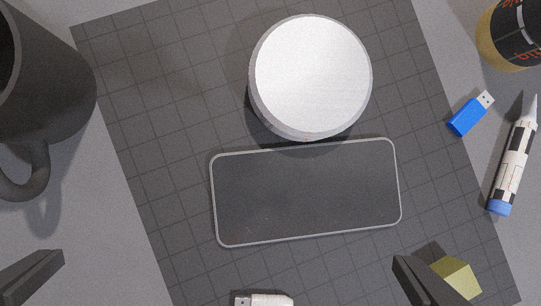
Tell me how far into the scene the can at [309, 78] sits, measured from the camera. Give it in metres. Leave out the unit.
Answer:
0.20
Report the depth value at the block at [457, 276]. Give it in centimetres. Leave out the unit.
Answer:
22
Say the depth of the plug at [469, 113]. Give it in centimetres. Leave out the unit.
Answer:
24
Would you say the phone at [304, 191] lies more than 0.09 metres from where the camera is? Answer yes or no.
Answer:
Yes.
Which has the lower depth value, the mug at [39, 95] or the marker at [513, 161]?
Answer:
mug
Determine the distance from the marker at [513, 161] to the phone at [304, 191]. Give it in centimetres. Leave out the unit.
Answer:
17
